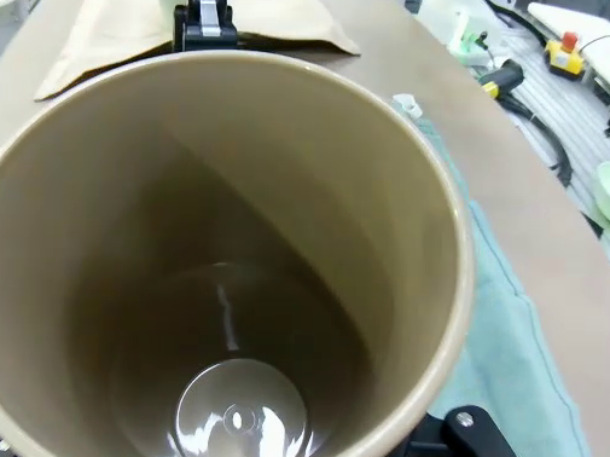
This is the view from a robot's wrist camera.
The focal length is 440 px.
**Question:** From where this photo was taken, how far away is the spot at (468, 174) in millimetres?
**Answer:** 364 mm

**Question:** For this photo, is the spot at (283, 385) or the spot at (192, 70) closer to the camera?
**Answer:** The spot at (192, 70)

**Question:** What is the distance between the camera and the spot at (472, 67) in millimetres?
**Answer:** 793 mm

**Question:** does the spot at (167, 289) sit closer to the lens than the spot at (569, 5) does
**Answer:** Yes

